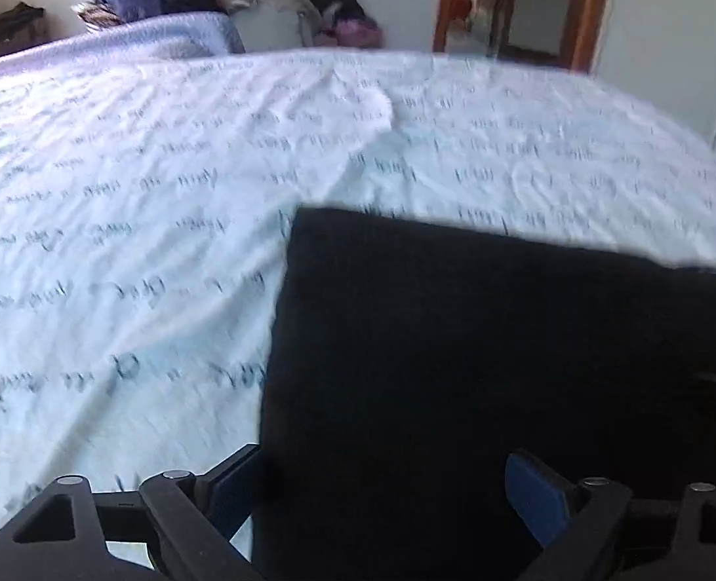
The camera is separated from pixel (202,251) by 281 millimeters.
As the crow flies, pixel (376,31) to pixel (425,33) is 313 millimeters.
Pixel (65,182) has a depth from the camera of 358 millimeters.
